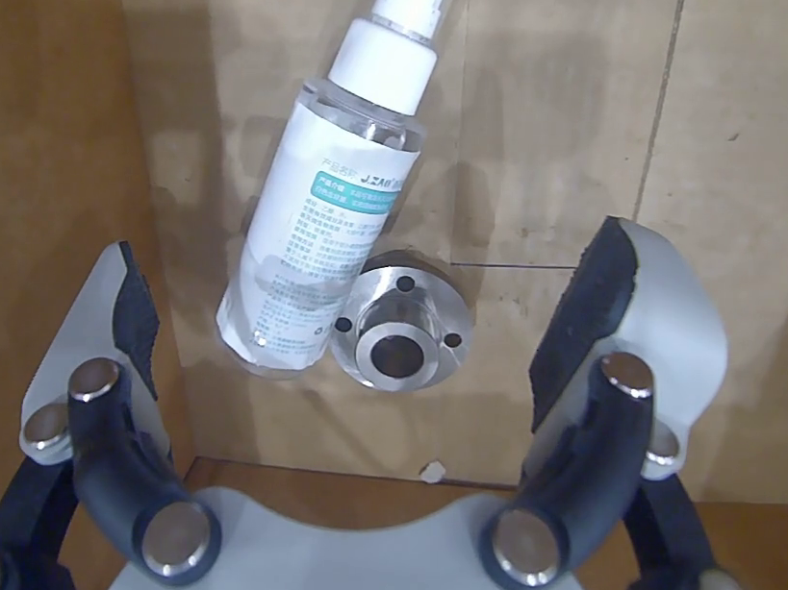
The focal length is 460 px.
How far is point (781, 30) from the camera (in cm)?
13.0
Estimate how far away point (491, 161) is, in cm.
15.5
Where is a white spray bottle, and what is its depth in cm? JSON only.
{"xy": [351, 143], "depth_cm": 12.5}
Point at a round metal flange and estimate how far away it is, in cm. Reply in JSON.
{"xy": [402, 333], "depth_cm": 15.5}
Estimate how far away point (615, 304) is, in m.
0.085
